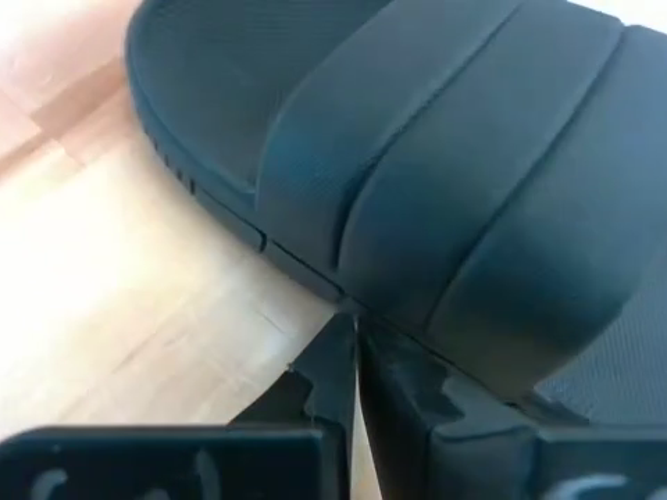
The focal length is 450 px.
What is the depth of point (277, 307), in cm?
12.1
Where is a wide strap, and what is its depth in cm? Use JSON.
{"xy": [581, 231], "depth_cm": 7.6}
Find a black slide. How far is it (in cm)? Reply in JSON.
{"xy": [445, 147], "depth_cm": 8.2}
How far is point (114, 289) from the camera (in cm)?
11.4
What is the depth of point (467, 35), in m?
0.09
